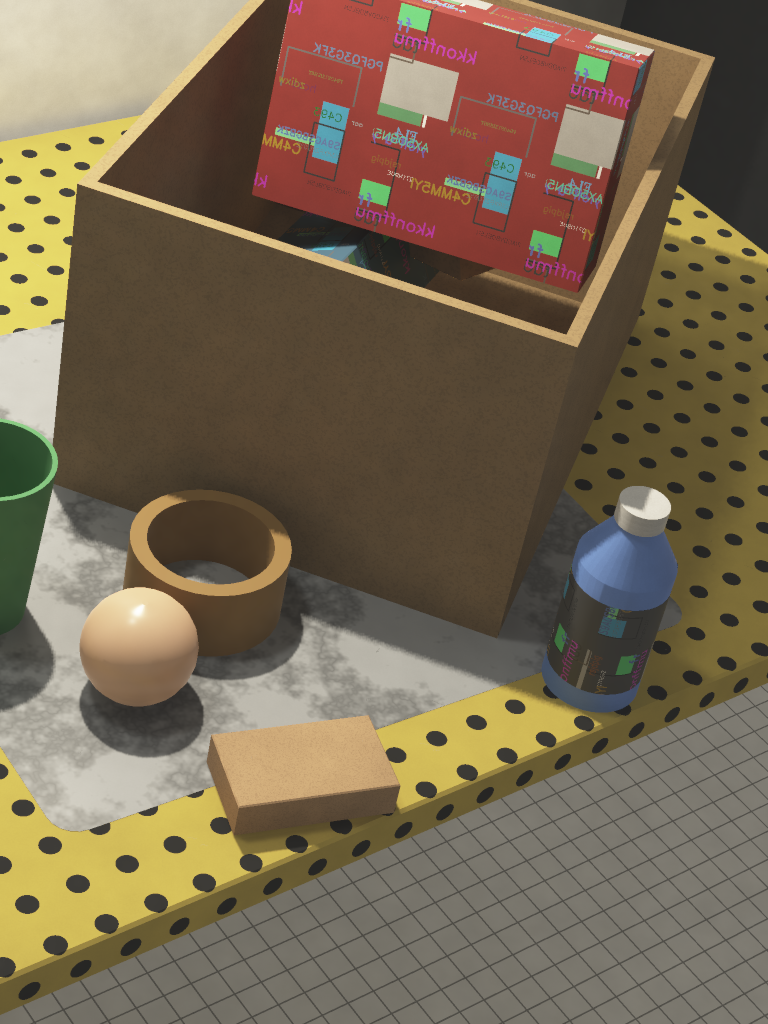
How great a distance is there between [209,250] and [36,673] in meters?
0.261

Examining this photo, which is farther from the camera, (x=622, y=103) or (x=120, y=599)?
(x=622, y=103)

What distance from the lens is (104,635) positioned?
3.921ft

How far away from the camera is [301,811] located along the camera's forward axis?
117.6 centimetres

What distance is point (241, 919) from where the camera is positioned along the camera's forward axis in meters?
2.207

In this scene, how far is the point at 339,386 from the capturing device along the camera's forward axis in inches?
49.59

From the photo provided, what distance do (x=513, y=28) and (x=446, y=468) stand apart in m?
0.289

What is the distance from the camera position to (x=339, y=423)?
127.5 centimetres

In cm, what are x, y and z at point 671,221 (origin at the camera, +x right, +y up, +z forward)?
(23.3, 23.5, 176.0)

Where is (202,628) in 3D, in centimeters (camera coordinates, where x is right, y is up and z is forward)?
(-10.5, -6.8, 126.1)

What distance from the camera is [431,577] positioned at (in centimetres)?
132.0

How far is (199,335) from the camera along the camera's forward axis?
1.270 metres

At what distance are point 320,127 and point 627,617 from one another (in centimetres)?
38.6

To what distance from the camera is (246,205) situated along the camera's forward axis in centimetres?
158.6

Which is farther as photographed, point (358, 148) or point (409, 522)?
point (358, 148)

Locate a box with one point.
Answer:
[454,129]

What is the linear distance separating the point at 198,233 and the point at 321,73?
204 mm

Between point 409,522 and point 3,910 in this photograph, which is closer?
point 3,910
